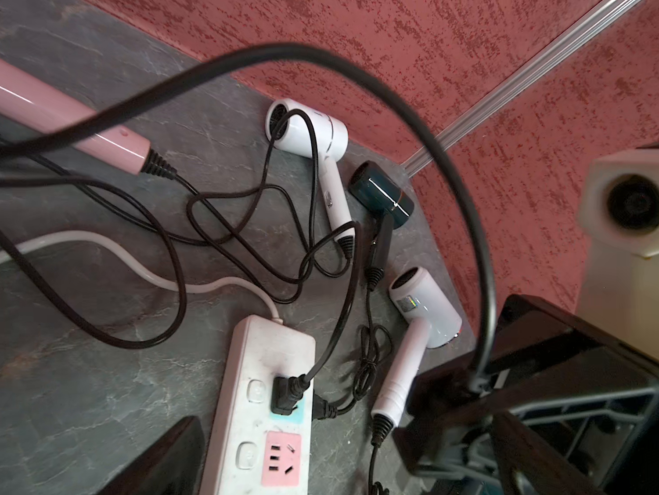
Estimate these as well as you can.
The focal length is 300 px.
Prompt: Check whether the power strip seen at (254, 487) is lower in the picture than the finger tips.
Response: yes

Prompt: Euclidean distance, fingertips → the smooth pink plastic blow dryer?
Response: 29.4 cm

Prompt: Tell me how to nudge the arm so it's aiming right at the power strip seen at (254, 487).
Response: left: 6.6 cm, down: 14.2 cm

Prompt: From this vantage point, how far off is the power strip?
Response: 21.1 cm

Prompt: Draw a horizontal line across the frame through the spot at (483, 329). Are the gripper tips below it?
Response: yes

